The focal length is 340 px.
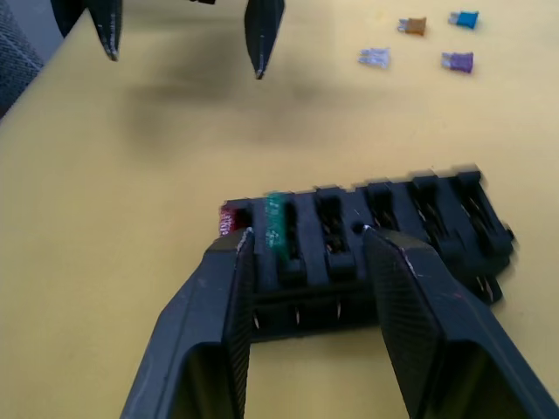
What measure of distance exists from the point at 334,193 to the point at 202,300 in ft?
0.23

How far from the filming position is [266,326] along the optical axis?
4.53 inches

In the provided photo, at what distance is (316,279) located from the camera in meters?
0.10

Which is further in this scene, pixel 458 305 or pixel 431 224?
pixel 431 224

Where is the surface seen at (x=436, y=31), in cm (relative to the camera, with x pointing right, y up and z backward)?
(11.5, 12.9, -25.1)

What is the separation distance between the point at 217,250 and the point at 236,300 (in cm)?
1.5

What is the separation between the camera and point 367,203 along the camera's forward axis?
12.1 centimetres

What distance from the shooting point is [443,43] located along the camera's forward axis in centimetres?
24.1

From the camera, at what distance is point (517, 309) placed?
13.3 cm

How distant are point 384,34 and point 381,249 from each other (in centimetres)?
21.6

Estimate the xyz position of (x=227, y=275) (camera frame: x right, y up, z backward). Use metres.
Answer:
(-0.011, -0.014, -0.069)

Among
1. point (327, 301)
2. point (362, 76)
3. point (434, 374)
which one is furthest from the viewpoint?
point (362, 76)

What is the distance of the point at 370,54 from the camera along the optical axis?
232 millimetres

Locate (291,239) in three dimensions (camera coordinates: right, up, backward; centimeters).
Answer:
(0.4, -1.1, -11.6)

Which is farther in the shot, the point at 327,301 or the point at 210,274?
the point at 327,301

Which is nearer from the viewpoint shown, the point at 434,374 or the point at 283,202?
the point at 434,374

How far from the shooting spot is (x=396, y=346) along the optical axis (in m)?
0.08

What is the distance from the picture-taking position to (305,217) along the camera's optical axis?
0.389 ft

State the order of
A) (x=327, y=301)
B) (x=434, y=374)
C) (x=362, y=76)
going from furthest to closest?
(x=362, y=76), (x=327, y=301), (x=434, y=374)

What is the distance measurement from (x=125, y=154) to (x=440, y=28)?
0.24 metres

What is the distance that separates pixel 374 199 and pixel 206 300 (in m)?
0.08

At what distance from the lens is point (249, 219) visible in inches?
4.80
